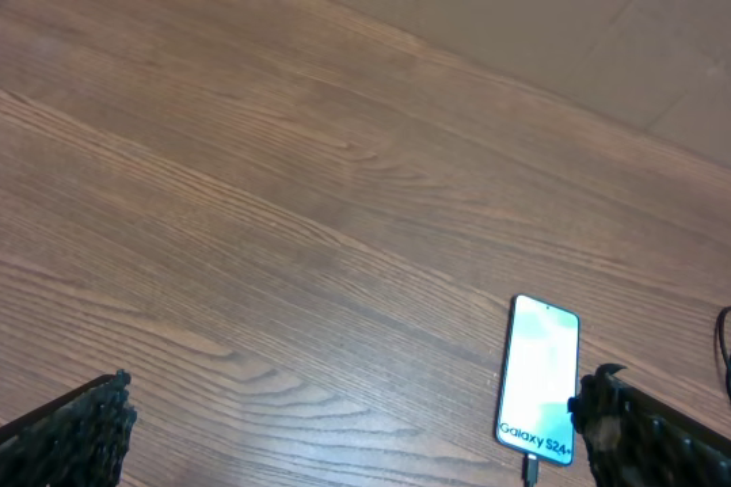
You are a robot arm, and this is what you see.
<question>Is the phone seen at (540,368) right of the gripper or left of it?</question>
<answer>Right.</answer>
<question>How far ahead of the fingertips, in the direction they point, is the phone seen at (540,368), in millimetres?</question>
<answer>Approximately 273 mm.</answer>
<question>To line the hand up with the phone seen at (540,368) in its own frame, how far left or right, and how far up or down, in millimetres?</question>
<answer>Right by 201 mm, down by 235 mm.</answer>
